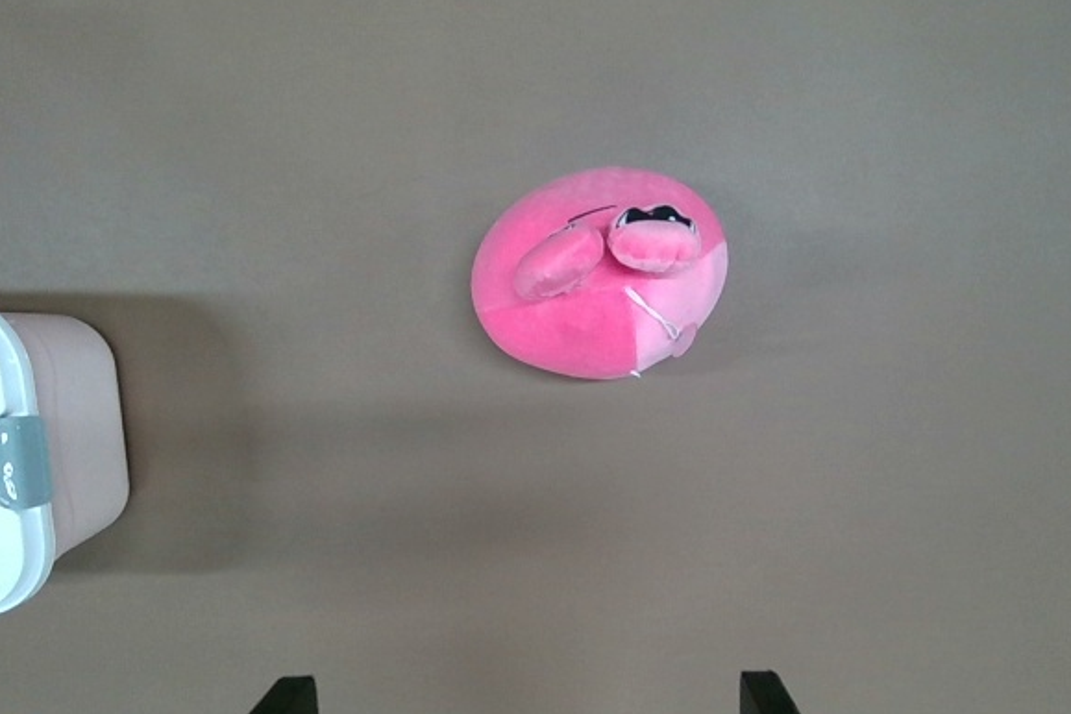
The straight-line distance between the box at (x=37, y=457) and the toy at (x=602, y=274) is forty centimetres.
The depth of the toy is forty-five centimetres.
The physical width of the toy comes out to eighteen centimetres.
